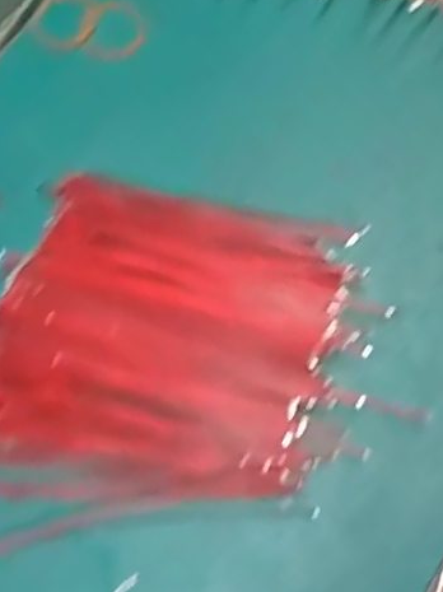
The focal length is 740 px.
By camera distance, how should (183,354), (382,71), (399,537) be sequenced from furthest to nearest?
(382,71), (183,354), (399,537)

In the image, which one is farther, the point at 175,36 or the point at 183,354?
the point at 175,36

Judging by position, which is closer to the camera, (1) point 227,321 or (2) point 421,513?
(2) point 421,513

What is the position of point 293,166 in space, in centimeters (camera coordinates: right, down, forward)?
(3.4, -6.0, 35.8)

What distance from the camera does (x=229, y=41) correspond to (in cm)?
37.6

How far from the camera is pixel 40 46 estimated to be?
388 mm

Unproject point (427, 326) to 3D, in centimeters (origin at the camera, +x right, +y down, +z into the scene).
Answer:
(8.7, 1.3, 31.0)

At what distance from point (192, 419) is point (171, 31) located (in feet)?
0.639

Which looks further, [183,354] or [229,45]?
[229,45]

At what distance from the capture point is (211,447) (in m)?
0.297

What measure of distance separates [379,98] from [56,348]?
0.623 feet

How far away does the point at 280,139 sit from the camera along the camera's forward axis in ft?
1.190

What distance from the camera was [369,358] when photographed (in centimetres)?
30.1

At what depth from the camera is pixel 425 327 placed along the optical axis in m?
0.309

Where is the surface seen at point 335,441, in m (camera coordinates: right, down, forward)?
(0.046, 0.058, 0.291)

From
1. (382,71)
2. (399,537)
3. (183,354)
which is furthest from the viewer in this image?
(382,71)

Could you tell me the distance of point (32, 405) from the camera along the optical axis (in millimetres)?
309

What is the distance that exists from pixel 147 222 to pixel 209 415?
94mm

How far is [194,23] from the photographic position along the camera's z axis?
0.379 m

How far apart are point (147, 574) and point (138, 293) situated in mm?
117

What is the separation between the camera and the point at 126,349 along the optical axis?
309mm

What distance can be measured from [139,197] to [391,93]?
0.424 ft

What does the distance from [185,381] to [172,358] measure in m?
0.011
